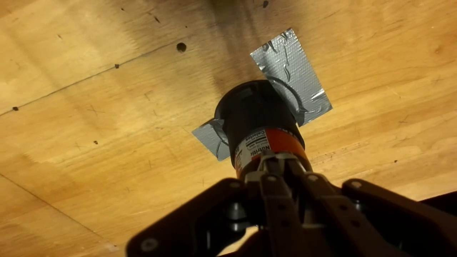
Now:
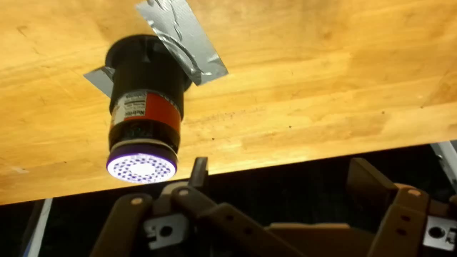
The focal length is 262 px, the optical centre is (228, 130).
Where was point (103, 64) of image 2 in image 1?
[212, 117]
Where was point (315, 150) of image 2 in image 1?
[424, 188]
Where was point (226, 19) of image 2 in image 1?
[335, 50]
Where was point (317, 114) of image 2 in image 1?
[427, 141]
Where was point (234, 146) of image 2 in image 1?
hidden
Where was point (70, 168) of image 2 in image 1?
hidden
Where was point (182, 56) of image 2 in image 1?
[289, 96]
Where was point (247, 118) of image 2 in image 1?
[348, 157]
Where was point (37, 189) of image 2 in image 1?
out of view
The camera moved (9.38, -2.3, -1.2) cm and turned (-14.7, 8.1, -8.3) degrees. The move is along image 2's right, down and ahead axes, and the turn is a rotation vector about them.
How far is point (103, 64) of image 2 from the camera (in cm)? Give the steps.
In image 1: (212, 117)
Lens distortion: small
With the camera's turn undone = (212, 117) rotated by (14.7, -8.1, 8.3) degrees = (180, 41)
Shift in x = 180 - 103 = 77 px
Pixels from centre = 180 - 228 = -48 px
Depth = (focal length · move right - pixels from centre · move ahead) / shift = (262 · 9.38 - (-48) · (-1.2)) / 77 = (2457.56 - 57.6) / 77 = 2399.96 / 77 = 31.2 cm
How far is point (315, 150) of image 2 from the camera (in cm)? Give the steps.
In image 1: (424, 188)
Lens distortion: small
With the camera's turn undone = (424, 188) rotated by (14.7, -8.1, 8.3) degrees = (362, 140)
Shift in x = 362 - 315 = 47 px
Pixels from centre = 362 - 228 = 134 px
Depth = (focal length · move right - pixels from centre · move ahead) / shift = (262 · 9.38 - 134 · (-1.2)) / 47 = (2457.56 - (-160.8)) / 47 = 2618.36 / 47 = 55.7 cm
